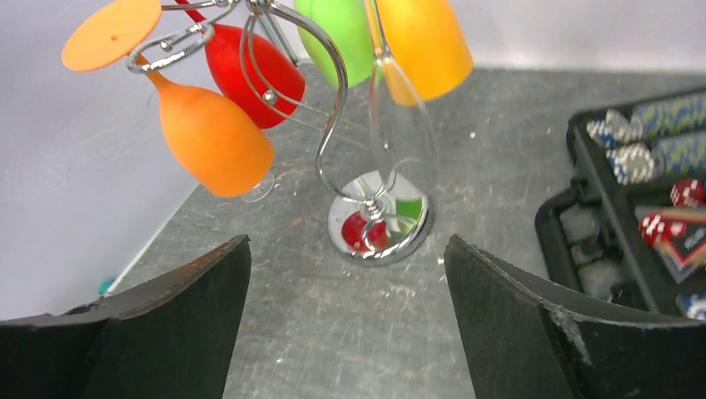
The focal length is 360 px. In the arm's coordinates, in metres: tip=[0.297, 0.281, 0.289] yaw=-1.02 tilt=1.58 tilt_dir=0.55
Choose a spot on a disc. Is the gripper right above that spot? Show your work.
Disc: at (121, 25)
Spot straight below the gripper: (447, 386)
Error right in the picture ≈ -0.146 m
Error up in the picture ≈ 0.169 m
Picture right, in the arm's axes = (cos(yaw), sin(yaw)) = (cos(-1.02), sin(-1.02)) = (0.523, -0.852)
Picture up, in the arm's axes = (-sin(yaw), cos(yaw)) = (0.852, 0.523)
Move = error right × picture right + error up × picture up = -0.146 × (0.523, -0.852) + 0.169 × (0.852, 0.523) = (0.068, 0.213) m
Target = tip + move = (0.297, 0.281) + (0.068, 0.213) = (0.365, 0.494) m
Distance to move = √(0.068² + 0.213²) = 0.224 m
Lined up (within 0.02 m)? 0.224 ≥ 0.02, so no
